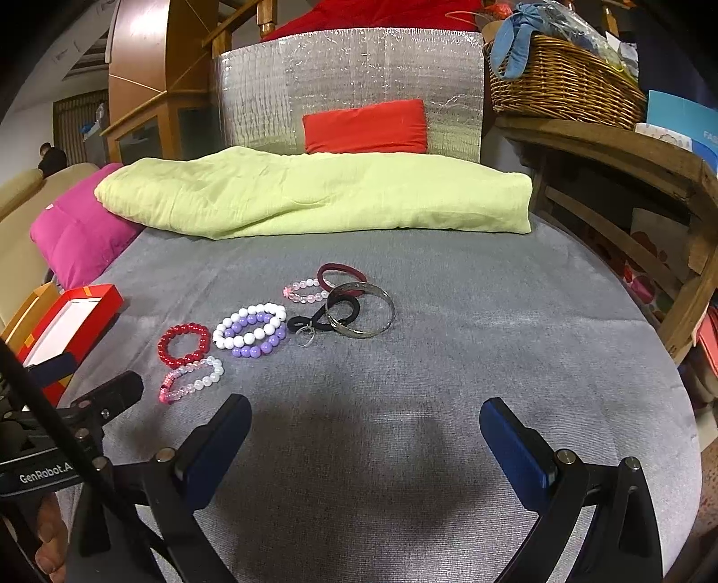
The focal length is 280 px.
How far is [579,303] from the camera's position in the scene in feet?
0.85

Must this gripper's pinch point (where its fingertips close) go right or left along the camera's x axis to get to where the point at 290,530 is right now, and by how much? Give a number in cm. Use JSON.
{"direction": "left", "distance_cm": 4.1}

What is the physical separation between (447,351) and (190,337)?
24.1 centimetres

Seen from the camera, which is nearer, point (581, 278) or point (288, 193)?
point (581, 278)

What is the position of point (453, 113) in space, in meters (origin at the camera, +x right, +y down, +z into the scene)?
(0.296, -0.672, 0.696)

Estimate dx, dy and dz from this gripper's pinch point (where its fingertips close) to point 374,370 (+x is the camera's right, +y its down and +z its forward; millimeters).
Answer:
(7, 4, 71)

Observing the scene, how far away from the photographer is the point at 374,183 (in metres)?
0.41

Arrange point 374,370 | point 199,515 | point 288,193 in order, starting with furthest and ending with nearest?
point 288,193 → point 374,370 → point 199,515

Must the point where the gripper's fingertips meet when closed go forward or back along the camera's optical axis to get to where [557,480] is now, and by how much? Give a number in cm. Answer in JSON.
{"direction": "back", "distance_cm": 7.5}

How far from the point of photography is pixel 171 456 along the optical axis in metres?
0.06

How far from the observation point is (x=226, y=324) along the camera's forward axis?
23.7cm

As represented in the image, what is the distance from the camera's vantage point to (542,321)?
0.783 ft

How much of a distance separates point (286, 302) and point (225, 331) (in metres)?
0.07

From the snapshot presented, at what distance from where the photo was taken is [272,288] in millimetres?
290

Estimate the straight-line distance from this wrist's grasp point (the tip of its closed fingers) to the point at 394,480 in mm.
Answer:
59

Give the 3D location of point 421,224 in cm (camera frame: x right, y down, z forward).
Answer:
(8.7, -13.7, 39.3)

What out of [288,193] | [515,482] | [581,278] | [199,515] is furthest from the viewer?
[288,193]

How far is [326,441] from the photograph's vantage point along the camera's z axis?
0.16 meters

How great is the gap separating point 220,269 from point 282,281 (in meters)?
0.11

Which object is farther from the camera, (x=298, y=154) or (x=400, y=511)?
(x=298, y=154)

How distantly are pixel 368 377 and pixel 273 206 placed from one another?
0.34m

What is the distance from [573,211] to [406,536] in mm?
931

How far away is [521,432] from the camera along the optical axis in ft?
0.26

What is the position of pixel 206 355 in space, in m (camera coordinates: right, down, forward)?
(-0.138, 0.035, 0.214)

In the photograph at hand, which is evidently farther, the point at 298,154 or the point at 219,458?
the point at 298,154

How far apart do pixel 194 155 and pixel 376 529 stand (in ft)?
3.83

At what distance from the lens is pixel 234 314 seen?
0.805ft
